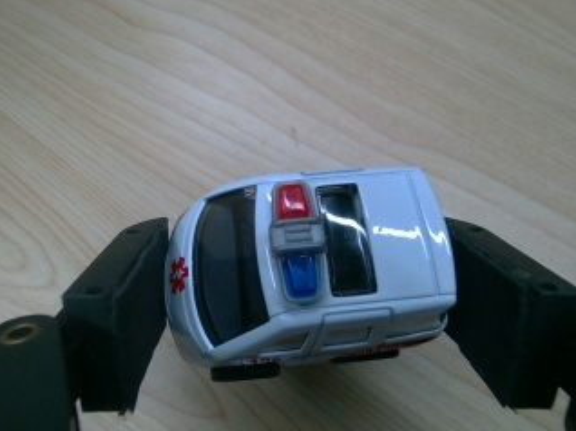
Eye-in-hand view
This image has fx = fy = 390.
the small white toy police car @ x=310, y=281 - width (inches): 1.6
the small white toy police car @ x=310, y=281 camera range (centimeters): 7.2
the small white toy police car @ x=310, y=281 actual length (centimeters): 6.0
